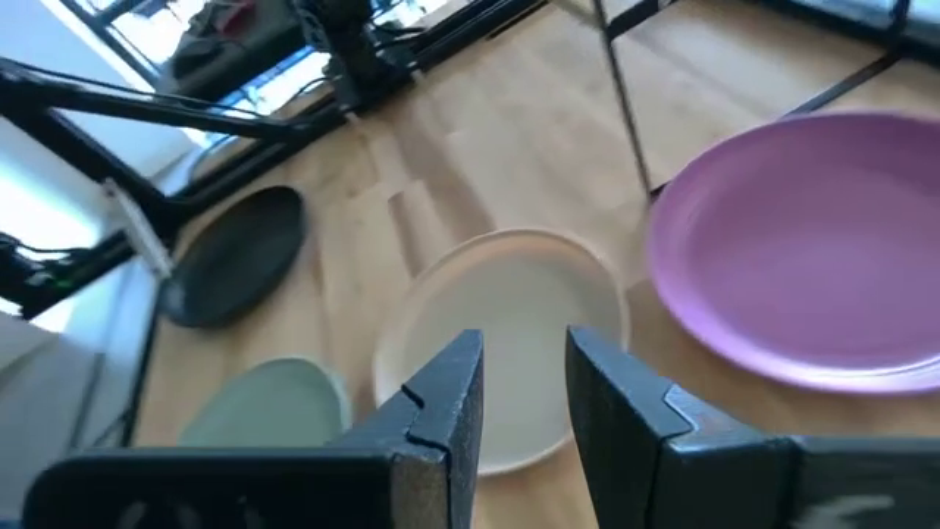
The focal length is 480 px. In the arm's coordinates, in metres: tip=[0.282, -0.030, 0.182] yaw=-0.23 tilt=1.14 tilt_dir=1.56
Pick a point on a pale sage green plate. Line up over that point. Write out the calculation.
Pale sage green plate: pixel (282, 409)
Spot straight below the gripper: below the image
Error right in the image ≈ -0.276 m
Error up in the image ≈ 0.115 m
Image right, in the arm's axes = (cos(yaw), sin(yaw)) = (cos(-0.23), sin(-0.23)) = (0.974, -0.228)
Image up, in the arm's axes = (-sin(yaw), cos(yaw)) = (0.228, 0.974)
Move = error right * image right + error up * image up = -0.276 * (0.974, -0.228) + 0.115 * (0.228, 0.974) = (-0.243, 0.175) m
Goal = tip + move = (0.282, -0.030) + (-0.243, 0.175) = (0.039, 0.145) m
Distance to move = sqrt((-0.243)^2 + 0.175^2) = 0.299 m
Lined up already (within 0.02 m)? 0.299 >= 0.02, so no
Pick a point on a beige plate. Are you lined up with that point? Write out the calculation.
Beige plate: pixel (520, 285)
Spot straight below the gripper: below the image
Error right in the image ≈ -0.063 m
Error up in the image ≈ 0.176 m
Image right, in the arm's axes = (cos(yaw), sin(yaw)) = (cos(-0.23), sin(-0.23)) = (0.974, -0.228)
Image up, in the arm's axes = (-sin(yaw), cos(yaw)) = (0.228, 0.974)
Move = error right * image right + error up * image up = -0.063 * (0.974, -0.228) + 0.176 * (0.228, 0.974) = (-0.021, 0.186) m
Goal = tip + move = (0.282, -0.030) + (-0.021, 0.186) = (0.261, 0.156) m
Distance to move = sqrt((-0.021)^2 + 0.186^2) = 0.187 m
Lined up (within 0.02 m)? 0.187 >= 0.02, so no
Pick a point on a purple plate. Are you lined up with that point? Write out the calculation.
Purple plate: pixel (795, 225)
Spot straight below the gripper: below the image
Error right in the image ≈ 0.123 m
Error up in the image ≈ 0.161 m
Image right, in the arm's axes = (cos(yaw), sin(yaw)) = (cos(-0.23), sin(-0.23)) = (0.974, -0.228)
Image up, in the arm's axes = (-sin(yaw), cos(yaw)) = (0.228, 0.974)
Move = error right * image right + error up * image up = 0.123 * (0.974, -0.228) + 0.161 * (0.228, 0.974) = (0.157, 0.129) m
Goal = tip + move = (0.282, -0.030) + (0.157, 0.129) = (0.439, 0.099) m
Distance to move = sqrt(0.157^2 + 0.129^2) = 0.203 m
Lined up (within 0.02 m)? 0.203 >= 0.02, so no
